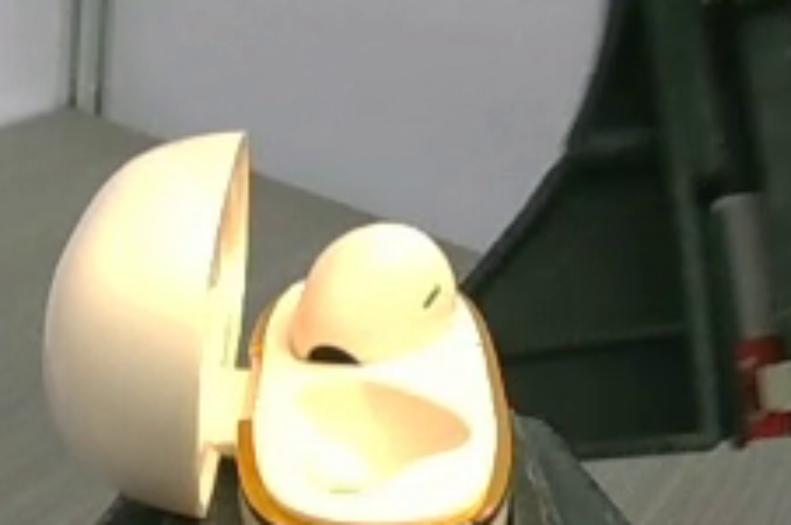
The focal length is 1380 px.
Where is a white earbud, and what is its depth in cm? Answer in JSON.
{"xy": [383, 285], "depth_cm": 12.7}
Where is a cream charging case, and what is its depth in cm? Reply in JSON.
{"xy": [376, 463], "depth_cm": 10.9}
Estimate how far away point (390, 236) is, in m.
0.134
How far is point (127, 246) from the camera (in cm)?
10.3
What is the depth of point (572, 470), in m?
0.122
